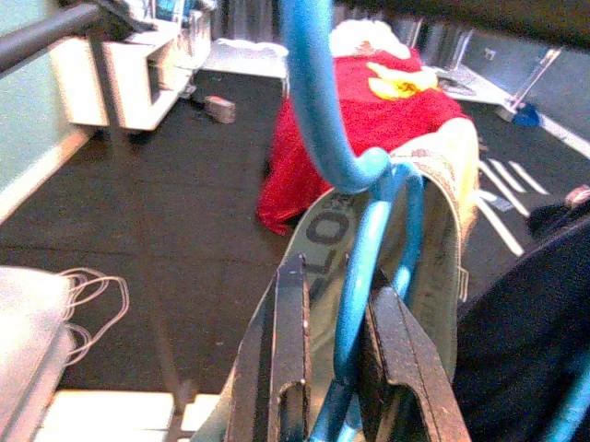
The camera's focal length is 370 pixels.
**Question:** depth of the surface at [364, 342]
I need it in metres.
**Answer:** 0.077 m

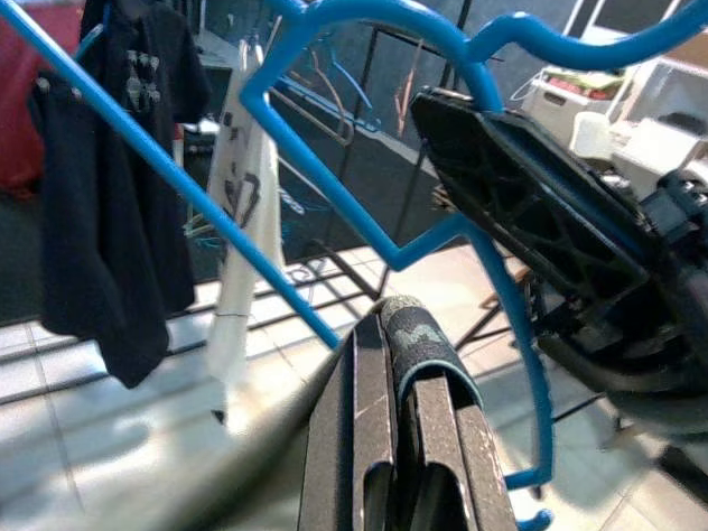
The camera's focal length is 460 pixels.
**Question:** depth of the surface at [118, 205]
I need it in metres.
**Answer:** 0.700 m

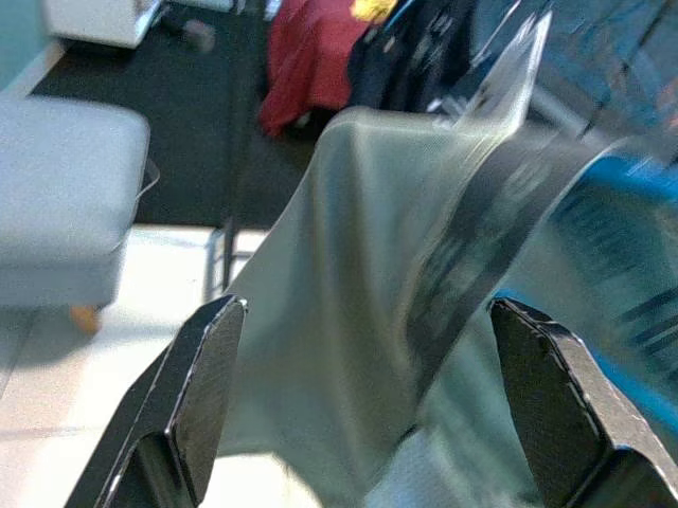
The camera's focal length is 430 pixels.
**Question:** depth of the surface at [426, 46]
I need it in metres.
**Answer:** 0.730 m

